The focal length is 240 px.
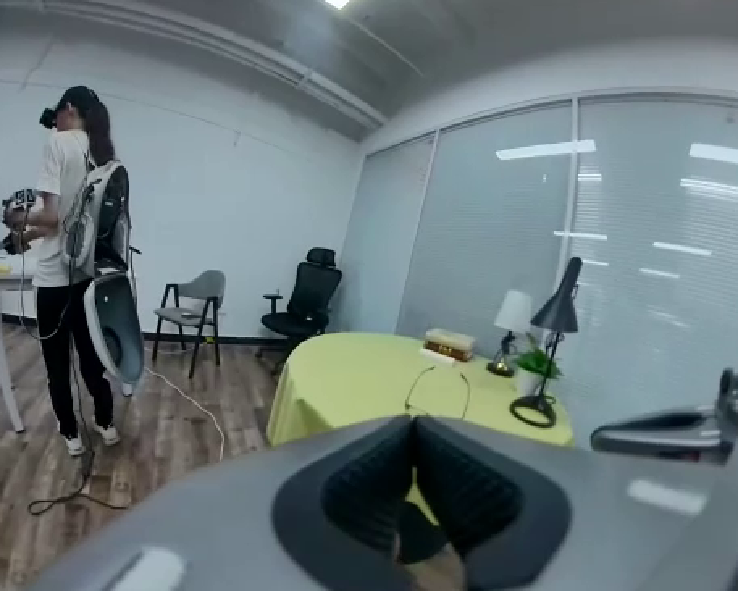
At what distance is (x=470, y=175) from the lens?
59.07 inches

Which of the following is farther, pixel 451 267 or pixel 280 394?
pixel 451 267

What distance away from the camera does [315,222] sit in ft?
8.891

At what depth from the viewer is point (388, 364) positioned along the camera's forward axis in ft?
2.892

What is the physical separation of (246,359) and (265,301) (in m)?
0.649

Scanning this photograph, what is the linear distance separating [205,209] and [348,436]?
2.699 metres

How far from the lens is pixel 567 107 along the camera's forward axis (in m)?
0.945

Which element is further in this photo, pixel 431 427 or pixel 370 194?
pixel 370 194

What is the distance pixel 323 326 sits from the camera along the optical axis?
2395 mm

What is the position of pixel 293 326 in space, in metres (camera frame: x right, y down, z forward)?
(-0.708, 0.291, 2.247)

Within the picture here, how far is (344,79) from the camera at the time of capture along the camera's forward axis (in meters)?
2.275

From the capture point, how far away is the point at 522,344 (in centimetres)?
112.9

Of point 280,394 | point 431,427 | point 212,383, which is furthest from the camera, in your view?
point 212,383

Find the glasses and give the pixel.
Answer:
(407, 402)

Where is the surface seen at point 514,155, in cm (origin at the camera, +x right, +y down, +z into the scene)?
(89.3, -89.6, 124.0)

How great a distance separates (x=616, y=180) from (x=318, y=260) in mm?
2513

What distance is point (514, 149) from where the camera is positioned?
1241 mm

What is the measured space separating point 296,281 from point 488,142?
2.181m
